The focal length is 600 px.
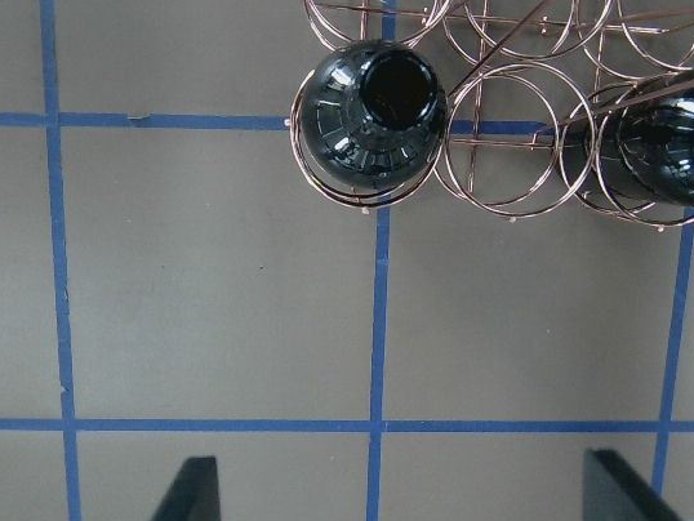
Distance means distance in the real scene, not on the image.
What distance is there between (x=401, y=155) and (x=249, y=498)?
34.7 centimetres

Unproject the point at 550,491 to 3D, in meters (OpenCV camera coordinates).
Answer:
(0.170, 0.194, 0.501)

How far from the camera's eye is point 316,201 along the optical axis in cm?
45.0

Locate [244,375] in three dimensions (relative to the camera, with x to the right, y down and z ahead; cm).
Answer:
(-8.1, 9.1, 47.7)

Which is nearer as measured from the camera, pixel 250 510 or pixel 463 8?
pixel 463 8

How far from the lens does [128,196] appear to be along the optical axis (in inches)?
17.59

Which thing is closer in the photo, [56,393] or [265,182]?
[265,182]

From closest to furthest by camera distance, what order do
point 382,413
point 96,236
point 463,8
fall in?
point 463,8, point 96,236, point 382,413

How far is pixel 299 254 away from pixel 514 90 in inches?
7.93

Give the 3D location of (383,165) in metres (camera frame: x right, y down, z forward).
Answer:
(0.017, -0.044, 0.277)

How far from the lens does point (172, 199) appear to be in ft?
1.469

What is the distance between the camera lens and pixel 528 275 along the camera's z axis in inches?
18.24

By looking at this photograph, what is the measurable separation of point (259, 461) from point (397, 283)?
18.5 centimetres

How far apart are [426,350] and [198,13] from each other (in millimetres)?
304

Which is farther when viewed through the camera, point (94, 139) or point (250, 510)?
point (250, 510)

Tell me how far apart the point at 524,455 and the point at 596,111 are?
0.961 ft

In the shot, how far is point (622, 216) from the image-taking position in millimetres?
394

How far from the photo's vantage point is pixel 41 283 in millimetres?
459

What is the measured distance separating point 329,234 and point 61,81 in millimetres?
223

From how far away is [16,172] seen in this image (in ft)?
1.450

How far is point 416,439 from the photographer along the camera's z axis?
1.606 feet

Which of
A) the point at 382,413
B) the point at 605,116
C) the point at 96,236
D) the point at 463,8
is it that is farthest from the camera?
the point at 382,413

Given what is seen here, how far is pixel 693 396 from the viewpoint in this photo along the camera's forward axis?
1.596 ft
